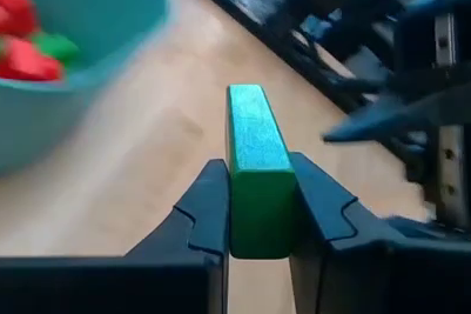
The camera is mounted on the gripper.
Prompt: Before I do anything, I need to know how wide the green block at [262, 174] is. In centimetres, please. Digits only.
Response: 1.3

